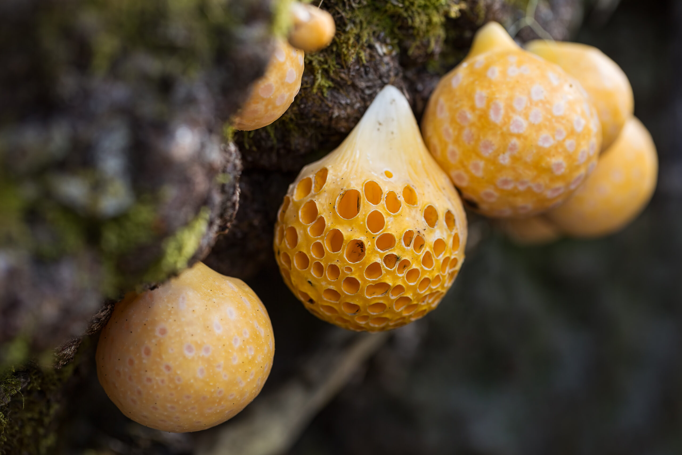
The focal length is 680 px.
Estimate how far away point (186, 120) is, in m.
0.074
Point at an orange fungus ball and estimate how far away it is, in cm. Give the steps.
Position in the image: (511, 129)
Endpoints: (466, 59), (560, 202)
Apparent size = √((560 - 466)² + (202 - 59)²) = 171 px
Physical size ≈ 2.7 cm
Depth = focal length × physical size / apparent size = 680 × 2.7 / 171 = 10.7 cm
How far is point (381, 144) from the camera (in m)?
0.107
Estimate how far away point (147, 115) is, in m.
0.072
